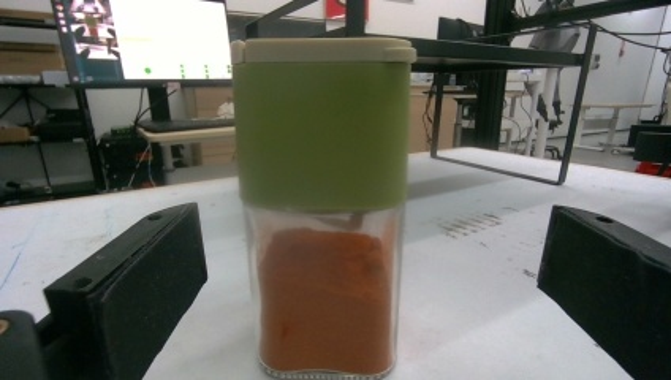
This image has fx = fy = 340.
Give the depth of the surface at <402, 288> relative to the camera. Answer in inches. 7.9 inches.
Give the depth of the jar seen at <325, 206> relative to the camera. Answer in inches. 4.4 inches.
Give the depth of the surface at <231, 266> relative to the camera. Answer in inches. 8.8 inches.
